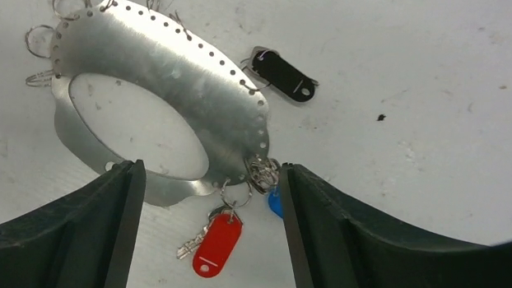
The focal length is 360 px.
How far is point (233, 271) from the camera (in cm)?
25.6
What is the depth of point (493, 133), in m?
0.260
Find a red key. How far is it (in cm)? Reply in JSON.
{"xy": [216, 246], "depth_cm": 25.2}
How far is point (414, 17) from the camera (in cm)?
26.0
